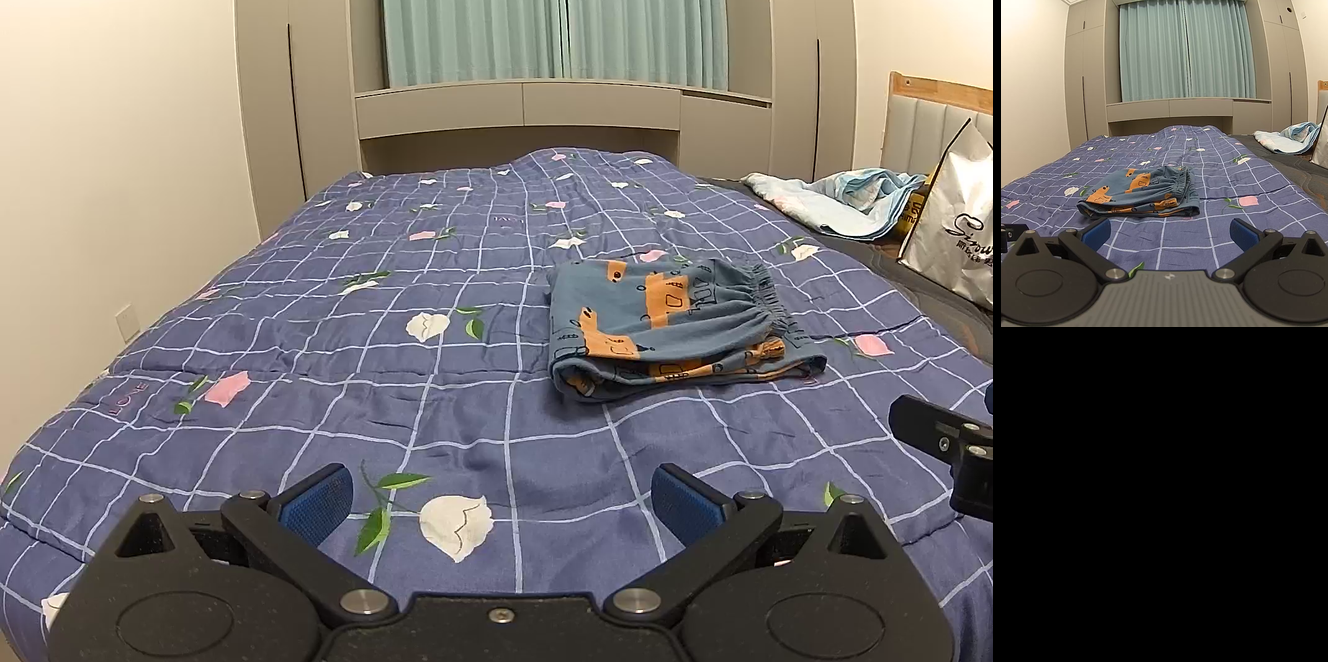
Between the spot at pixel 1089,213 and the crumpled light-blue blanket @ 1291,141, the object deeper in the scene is the crumpled light-blue blanket @ 1291,141.
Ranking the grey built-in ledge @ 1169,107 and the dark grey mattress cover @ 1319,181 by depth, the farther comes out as the grey built-in ledge.
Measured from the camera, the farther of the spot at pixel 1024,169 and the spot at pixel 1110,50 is the spot at pixel 1110,50.
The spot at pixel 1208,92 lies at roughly 7.5ft from the camera.
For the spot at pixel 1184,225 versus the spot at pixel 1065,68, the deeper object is the spot at pixel 1065,68.
